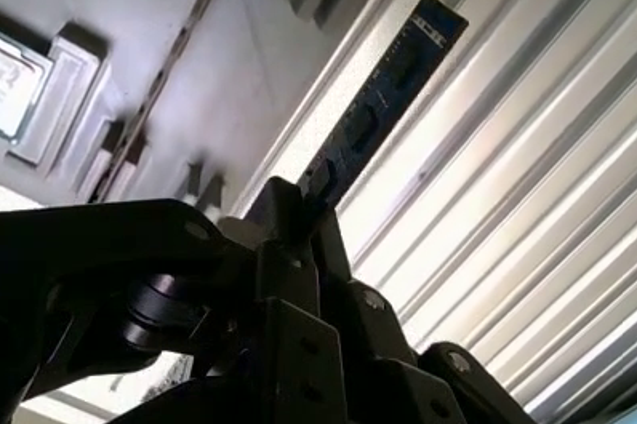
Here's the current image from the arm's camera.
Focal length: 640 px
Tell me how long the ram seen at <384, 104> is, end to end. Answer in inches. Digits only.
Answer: 2.0
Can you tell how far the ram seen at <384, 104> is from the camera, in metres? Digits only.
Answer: 0.126
